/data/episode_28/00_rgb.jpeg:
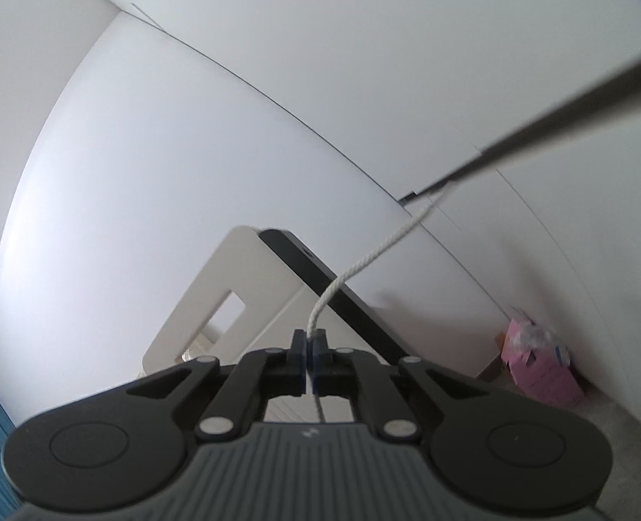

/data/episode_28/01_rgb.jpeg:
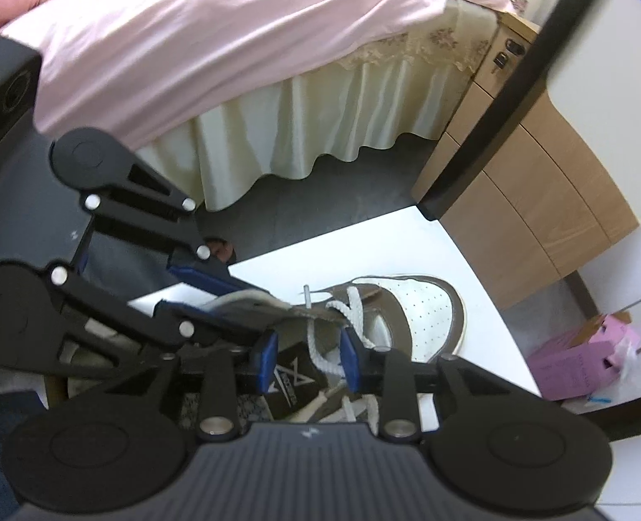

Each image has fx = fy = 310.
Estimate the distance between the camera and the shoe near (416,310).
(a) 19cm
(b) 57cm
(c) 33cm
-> (a)
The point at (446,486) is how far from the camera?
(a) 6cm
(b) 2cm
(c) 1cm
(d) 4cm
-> (d)
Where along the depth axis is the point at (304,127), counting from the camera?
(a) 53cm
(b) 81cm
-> (a)
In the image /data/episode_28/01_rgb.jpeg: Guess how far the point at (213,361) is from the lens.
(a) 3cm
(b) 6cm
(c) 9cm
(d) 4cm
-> (c)
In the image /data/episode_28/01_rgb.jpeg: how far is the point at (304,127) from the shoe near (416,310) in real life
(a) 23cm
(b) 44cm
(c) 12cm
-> (b)
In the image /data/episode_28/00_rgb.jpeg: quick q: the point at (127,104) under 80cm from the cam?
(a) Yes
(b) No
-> (b)
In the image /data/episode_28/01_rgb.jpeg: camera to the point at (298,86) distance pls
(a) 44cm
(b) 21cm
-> (a)
